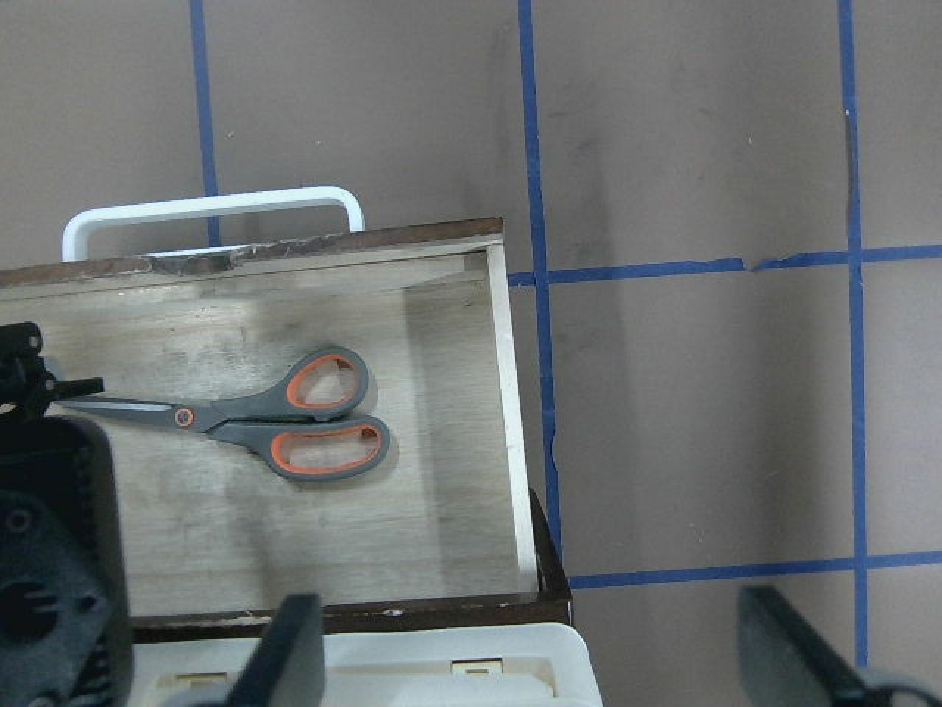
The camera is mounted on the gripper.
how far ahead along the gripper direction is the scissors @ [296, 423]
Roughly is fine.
250 mm

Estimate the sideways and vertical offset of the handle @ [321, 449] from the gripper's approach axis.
Left: 106 mm, then down: 23 mm

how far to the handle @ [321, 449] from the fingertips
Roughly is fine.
275 mm

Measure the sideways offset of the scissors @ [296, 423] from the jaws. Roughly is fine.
Left: 120 mm

